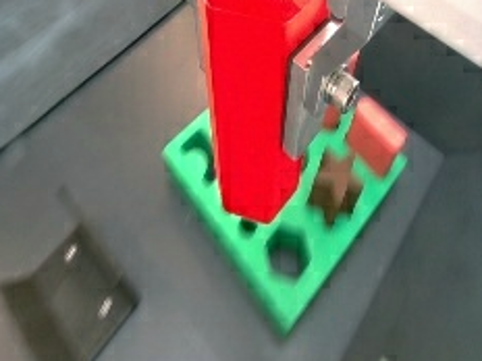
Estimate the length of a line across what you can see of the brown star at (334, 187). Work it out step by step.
Actual size ≈ 5.3 cm
Endpoints: (314, 180), (359, 196)
Apparent size = √((359 - 314)² + (196 - 180)²) = 48 px
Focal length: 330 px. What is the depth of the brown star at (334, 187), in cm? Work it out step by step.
Distance = focal length · actual size / apparent size = 330 · 5.3 / 48 = 36.4 cm
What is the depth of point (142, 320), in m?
0.388
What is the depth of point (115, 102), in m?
0.530
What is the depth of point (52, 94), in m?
0.520
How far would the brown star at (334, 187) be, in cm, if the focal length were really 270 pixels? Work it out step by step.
Distance = focal length · actual size / apparent size = 270 · 5.3 / 48 = 29.8 cm
